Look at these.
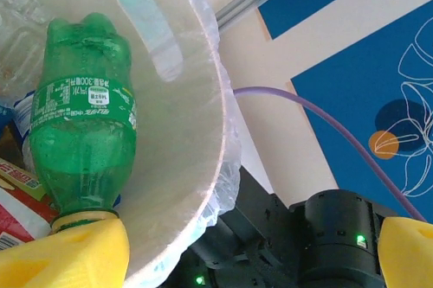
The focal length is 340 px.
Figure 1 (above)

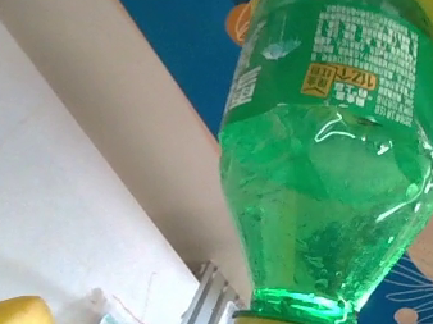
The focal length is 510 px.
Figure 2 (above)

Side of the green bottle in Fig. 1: left.
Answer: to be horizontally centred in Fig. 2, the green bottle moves left.
